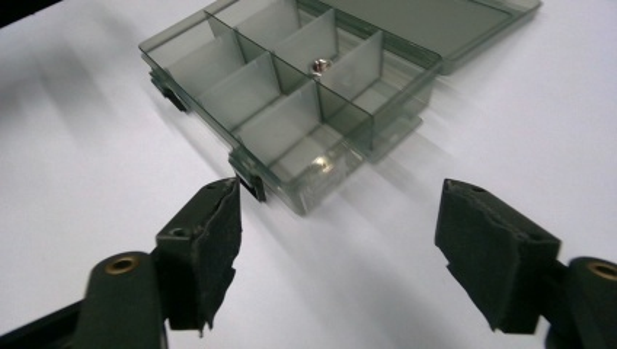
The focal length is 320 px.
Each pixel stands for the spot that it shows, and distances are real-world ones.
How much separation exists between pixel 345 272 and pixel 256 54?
175 mm

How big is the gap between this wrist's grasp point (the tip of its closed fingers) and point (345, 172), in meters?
0.085

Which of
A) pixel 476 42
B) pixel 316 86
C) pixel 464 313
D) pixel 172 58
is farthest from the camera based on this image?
pixel 172 58

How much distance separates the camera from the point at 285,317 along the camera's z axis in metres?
0.166

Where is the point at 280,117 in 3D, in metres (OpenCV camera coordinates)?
(-0.018, -0.036, 0.200)

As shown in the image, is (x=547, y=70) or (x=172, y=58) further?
(x=172, y=58)

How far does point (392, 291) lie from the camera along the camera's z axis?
16.3 cm

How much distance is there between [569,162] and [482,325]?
0.360 ft

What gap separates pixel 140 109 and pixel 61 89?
11.3 cm

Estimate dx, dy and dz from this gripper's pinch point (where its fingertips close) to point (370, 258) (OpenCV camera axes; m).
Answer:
(0.026, 0.040, 0.062)

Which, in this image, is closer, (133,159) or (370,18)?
(133,159)

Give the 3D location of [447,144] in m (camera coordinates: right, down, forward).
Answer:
(0.090, -0.019, 0.203)

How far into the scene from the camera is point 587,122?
19.3 centimetres

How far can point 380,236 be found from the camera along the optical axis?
179mm

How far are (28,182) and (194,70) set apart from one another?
0.537ft

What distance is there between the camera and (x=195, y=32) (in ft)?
0.909

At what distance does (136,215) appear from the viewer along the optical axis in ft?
0.715

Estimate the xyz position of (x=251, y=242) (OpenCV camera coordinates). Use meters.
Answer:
(-0.035, 0.041, 0.192)

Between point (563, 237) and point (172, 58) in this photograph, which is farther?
point (172, 58)

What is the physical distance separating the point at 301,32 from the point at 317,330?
0.667ft

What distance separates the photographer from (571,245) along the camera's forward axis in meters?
0.159

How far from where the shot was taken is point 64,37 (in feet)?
1.222

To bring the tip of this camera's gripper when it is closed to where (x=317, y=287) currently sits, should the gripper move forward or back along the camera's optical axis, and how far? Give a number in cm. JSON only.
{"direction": "forward", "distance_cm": 5.9}

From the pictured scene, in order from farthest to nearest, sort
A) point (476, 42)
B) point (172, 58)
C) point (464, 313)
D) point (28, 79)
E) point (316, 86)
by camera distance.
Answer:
point (28, 79)
point (172, 58)
point (476, 42)
point (316, 86)
point (464, 313)

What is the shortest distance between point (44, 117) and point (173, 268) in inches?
12.92

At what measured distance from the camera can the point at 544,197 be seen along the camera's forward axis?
0.572 ft

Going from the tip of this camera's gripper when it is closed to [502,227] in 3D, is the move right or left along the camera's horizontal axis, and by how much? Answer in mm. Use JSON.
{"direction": "right", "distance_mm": 35}
